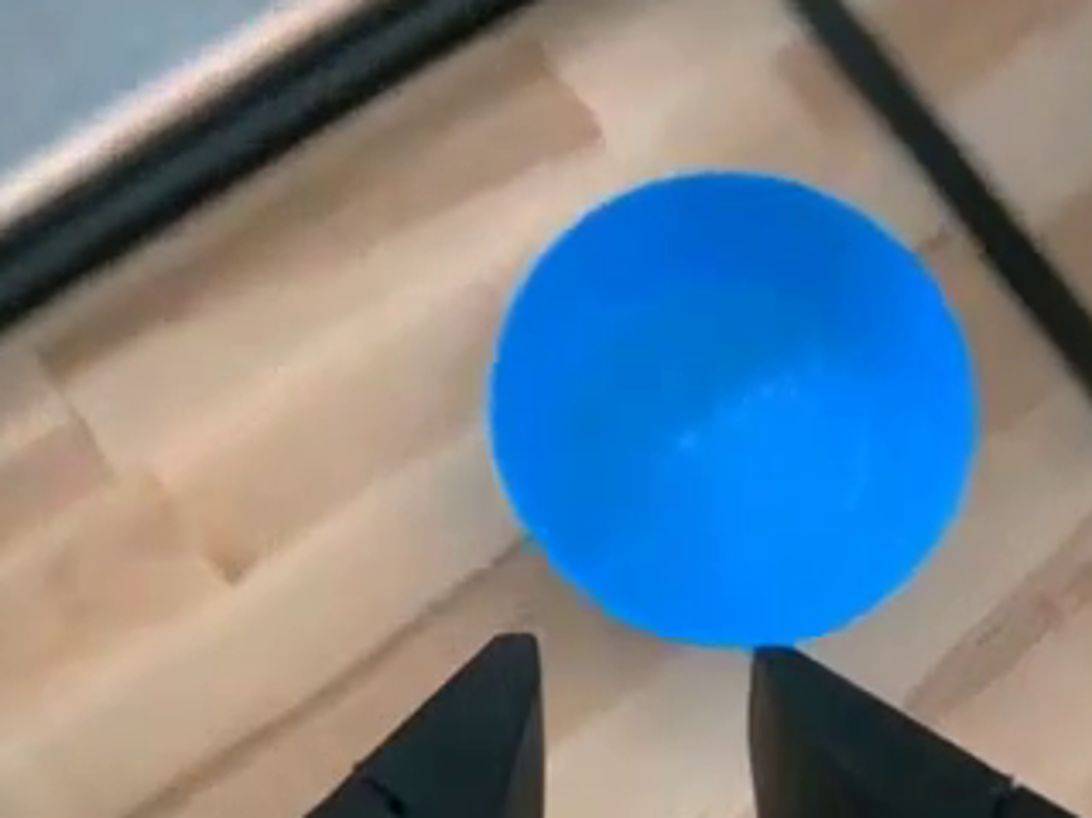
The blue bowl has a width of 11.8cm.
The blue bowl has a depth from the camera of 31.5cm.
